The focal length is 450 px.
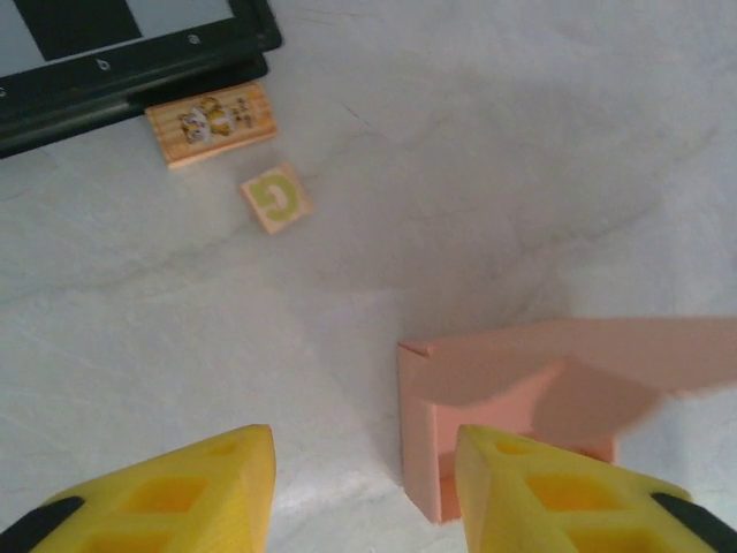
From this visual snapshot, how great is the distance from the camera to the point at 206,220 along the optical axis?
246 mm

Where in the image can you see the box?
(518, 392)

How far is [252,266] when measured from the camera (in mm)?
257

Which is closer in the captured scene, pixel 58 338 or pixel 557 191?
pixel 58 338

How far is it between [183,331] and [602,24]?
0.374 m

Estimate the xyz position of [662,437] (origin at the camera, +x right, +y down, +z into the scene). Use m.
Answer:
(0.269, 0.142, 0.399)

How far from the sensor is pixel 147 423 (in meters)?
0.241

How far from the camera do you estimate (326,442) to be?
0.280 metres

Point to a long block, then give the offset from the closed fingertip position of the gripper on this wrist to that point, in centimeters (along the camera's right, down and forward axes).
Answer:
[211, 121], offset (-7.8, -11.5, 13.7)

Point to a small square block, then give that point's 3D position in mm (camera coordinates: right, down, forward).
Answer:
(275, 198), at (-47, -43, 245)

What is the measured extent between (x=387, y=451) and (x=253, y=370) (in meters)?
0.106

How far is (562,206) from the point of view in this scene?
1.115 feet

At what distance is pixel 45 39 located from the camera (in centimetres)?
18.0

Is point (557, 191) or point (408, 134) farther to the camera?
point (557, 191)

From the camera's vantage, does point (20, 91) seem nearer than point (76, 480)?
Yes

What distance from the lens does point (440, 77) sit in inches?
11.60

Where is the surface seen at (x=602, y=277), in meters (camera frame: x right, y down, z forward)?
(0.193, -0.001, 0.360)

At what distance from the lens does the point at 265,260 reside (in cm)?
25.9

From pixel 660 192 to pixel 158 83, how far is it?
38.8cm

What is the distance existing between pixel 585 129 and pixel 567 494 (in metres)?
0.340
